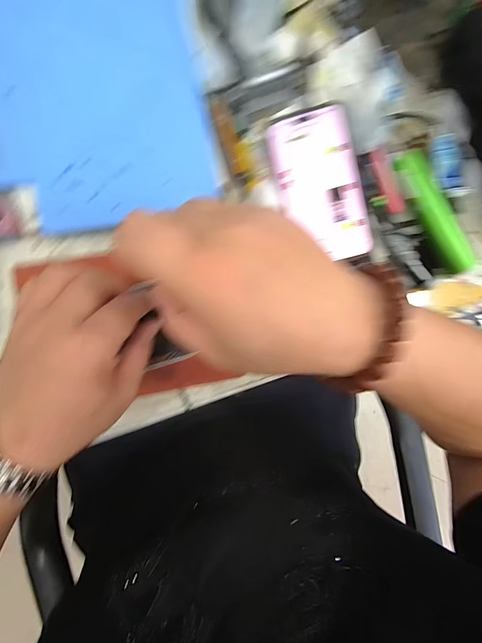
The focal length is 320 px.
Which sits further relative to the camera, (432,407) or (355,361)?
(432,407)

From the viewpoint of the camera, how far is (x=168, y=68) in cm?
32.9

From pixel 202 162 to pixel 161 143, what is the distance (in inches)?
1.81

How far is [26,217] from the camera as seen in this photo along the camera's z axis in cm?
29.4

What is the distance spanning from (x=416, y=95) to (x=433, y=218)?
0.169 meters

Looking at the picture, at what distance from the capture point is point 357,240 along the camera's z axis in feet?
1.089

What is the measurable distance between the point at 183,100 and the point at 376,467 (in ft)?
1.892

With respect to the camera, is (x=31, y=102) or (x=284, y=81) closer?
(x=31, y=102)

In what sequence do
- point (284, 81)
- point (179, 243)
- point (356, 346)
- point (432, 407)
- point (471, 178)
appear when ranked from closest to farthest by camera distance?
1. point (179, 243)
2. point (356, 346)
3. point (432, 407)
4. point (284, 81)
5. point (471, 178)

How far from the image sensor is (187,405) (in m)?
0.320

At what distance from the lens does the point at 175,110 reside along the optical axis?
0.326 meters

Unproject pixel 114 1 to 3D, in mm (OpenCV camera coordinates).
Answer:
(-129, -324, 321)

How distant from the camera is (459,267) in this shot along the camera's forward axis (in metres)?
0.341

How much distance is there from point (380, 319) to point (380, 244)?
8.84 inches

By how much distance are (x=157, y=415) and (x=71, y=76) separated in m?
0.341

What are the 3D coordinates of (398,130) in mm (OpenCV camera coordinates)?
(190, -230, 381)

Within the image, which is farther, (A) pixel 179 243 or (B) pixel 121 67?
(B) pixel 121 67

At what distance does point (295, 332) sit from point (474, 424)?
161mm

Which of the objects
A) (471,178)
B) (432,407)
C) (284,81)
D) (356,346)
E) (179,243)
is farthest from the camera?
(471,178)

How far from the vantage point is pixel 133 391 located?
241mm

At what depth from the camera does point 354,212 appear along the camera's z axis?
0.329 m

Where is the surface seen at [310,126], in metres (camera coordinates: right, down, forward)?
(0.072, -0.204, 0.329)

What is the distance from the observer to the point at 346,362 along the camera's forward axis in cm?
17.0
